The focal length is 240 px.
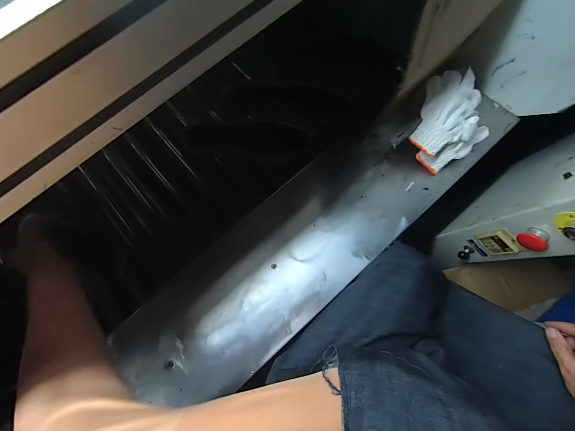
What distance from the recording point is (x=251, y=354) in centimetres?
43.9

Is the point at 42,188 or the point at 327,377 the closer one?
the point at 42,188

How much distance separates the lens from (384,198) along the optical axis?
492mm

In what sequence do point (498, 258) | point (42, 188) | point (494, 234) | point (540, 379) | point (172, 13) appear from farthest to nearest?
point (498, 258)
point (494, 234)
point (540, 379)
point (42, 188)
point (172, 13)

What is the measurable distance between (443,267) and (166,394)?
757 mm

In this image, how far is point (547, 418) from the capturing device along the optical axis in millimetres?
354

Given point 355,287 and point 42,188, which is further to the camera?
point 355,287

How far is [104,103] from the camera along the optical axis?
0.166 meters

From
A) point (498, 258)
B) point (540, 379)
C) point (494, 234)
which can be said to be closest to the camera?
point (540, 379)

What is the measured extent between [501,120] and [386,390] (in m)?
0.577

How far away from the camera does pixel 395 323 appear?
0.390m

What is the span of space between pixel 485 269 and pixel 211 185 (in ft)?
2.421

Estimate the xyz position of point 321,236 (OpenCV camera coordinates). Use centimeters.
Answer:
(6.8, 4.1, 48.1)

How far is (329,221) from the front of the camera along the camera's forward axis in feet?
1.599

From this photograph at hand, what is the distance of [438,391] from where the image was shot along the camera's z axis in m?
0.255

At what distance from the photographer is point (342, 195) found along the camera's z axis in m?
0.498

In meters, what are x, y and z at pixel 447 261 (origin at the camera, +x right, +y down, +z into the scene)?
(0.466, 0.136, 0.715)

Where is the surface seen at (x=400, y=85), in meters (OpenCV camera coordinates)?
(0.169, -0.194, 0.365)

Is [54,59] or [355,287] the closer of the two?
[54,59]

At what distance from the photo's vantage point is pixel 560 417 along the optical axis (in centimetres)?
34.8

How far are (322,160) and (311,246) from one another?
0.185 metres

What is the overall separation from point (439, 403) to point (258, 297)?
0.302 metres

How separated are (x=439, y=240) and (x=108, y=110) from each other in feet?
2.435
